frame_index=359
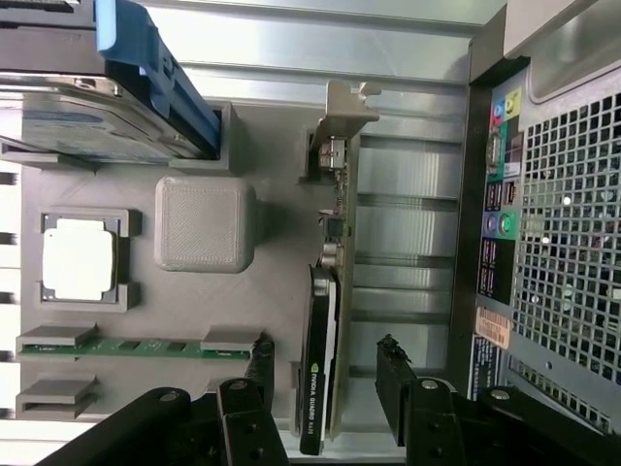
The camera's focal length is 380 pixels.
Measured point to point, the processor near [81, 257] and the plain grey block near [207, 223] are 0.164 meters apart.
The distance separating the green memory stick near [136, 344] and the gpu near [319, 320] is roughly 0.132 meters.
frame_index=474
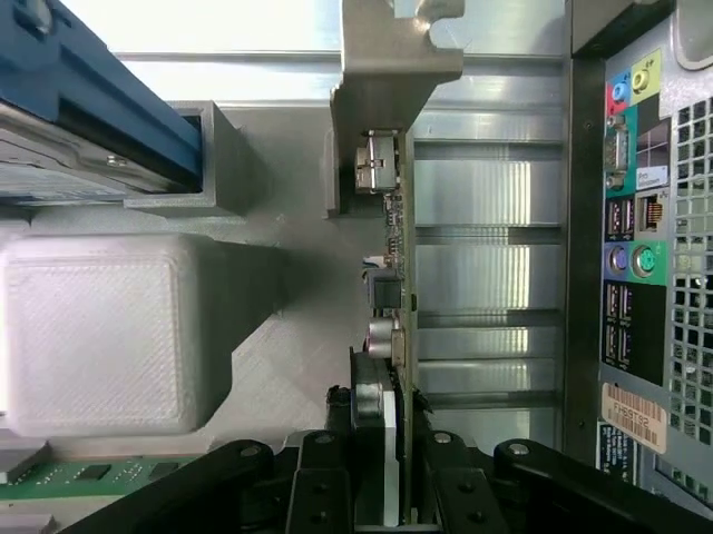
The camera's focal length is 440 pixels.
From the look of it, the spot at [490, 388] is 0.211 meters from the camera.
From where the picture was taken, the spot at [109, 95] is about 0.097 meters away.
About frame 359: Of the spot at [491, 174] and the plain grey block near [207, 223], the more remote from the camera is the spot at [491, 174].
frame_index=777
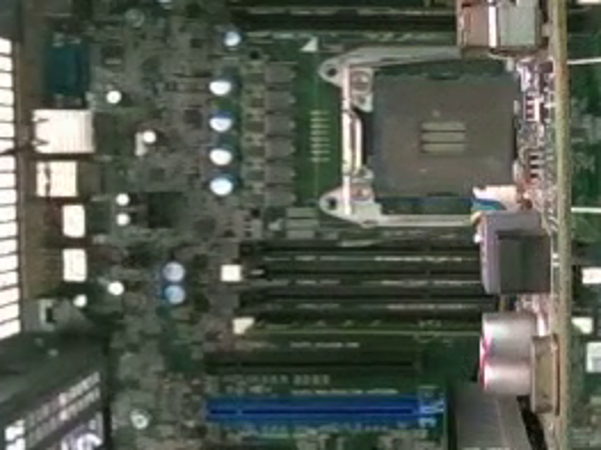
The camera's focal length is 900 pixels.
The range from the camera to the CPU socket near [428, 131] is 0.375 meters.
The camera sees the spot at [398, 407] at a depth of 0.384 meters.
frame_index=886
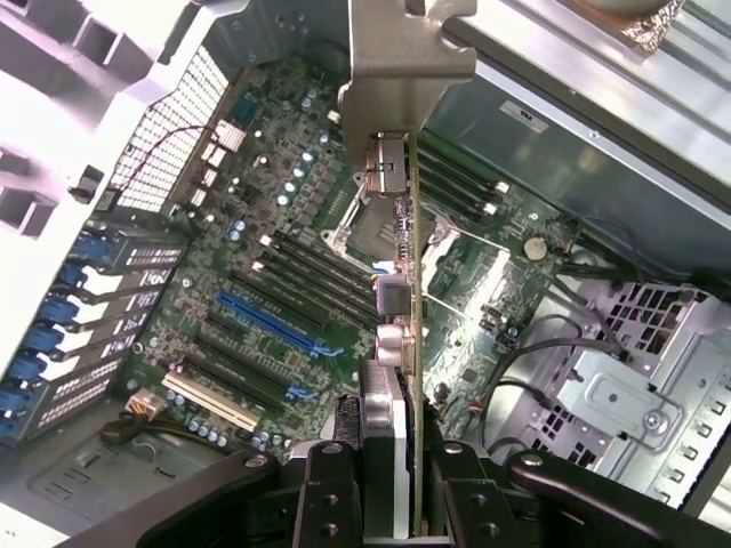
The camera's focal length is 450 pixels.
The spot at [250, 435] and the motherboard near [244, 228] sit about 0.176 meters from each other.
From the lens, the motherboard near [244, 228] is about 0.376 meters away.
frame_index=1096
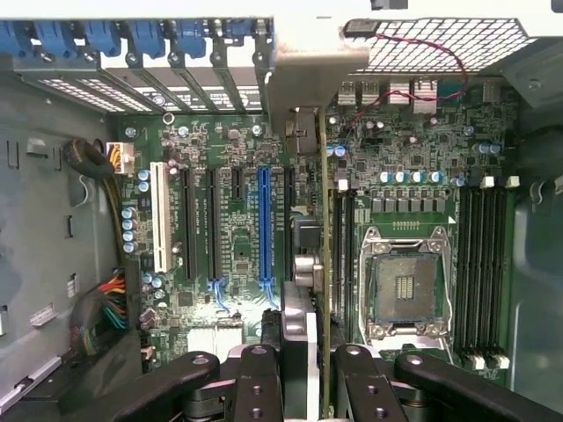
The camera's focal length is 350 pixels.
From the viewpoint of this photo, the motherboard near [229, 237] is 0.281 meters away.
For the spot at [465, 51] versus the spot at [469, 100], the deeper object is the spot at [469, 100].
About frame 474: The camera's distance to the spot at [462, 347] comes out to 0.210 meters.
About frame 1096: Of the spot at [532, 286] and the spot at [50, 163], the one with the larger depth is the spot at [532, 286].
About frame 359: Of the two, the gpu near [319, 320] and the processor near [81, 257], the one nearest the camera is the gpu.
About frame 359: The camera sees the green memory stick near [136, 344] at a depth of 0.240 meters.
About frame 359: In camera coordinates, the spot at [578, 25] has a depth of 0.191 meters.
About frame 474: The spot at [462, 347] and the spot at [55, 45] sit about 0.186 meters from each other.
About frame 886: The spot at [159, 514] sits 0.082 meters from the camera.
